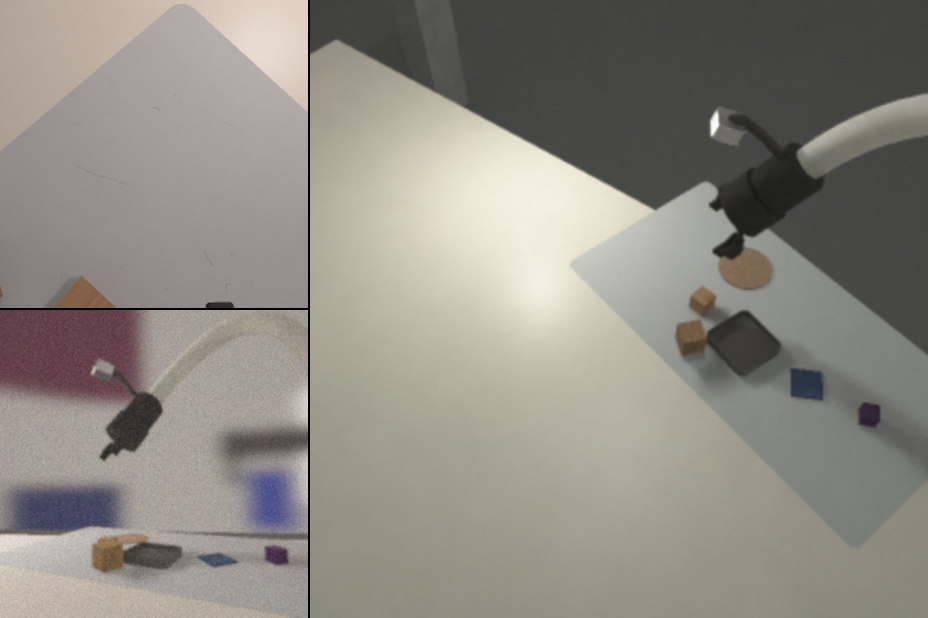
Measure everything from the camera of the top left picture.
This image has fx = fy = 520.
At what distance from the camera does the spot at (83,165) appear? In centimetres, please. 38.3 centimetres
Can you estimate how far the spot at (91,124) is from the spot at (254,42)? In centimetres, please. 14.7 centimetres
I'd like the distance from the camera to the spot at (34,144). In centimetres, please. 38.1 centimetres
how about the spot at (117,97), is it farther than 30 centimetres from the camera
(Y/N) Y
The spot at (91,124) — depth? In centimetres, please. 39.1 centimetres
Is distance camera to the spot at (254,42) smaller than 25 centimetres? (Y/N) N
